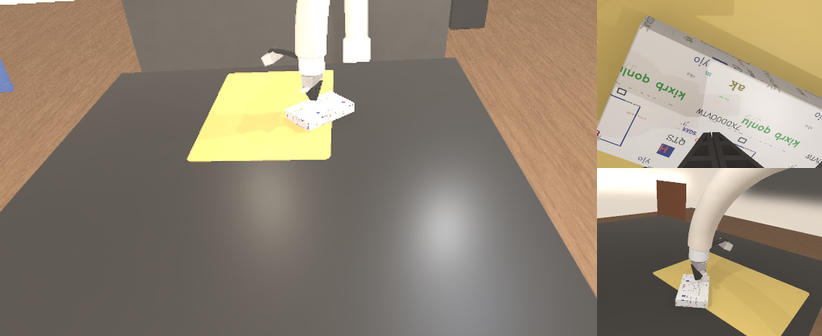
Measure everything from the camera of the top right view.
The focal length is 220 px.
What is the remaining forward travel for the fingers to reach the box seen at <712, 96>? approximately 1.7 centimeters
State the up/down offset of the box seen at <712, 96> from the gripper's pointing line in the tool frame. 2.0 centimeters up
how much to nudge the hand left or right for the box seen at <712, 96> 0.2 centimeters right
